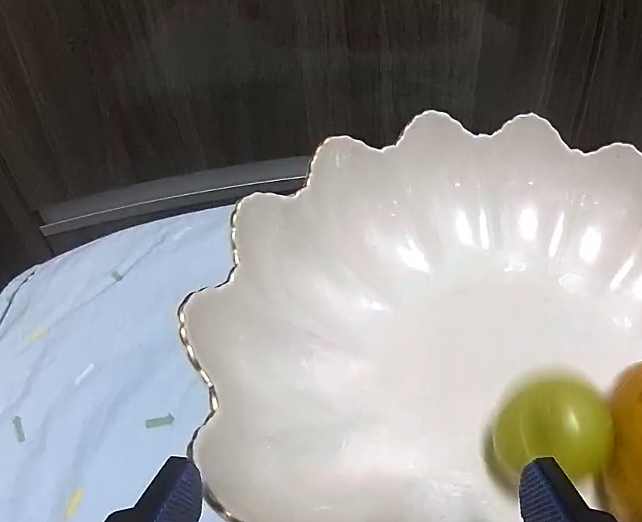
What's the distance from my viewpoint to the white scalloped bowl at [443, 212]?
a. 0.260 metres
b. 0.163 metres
a

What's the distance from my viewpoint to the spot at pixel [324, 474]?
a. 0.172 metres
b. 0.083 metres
a

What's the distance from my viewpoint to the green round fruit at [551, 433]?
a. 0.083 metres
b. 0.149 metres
b

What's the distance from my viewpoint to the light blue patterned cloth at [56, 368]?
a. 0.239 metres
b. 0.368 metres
a

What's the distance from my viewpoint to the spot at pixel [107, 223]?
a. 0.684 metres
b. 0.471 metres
b

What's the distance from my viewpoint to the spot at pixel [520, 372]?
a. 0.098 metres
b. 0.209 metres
b

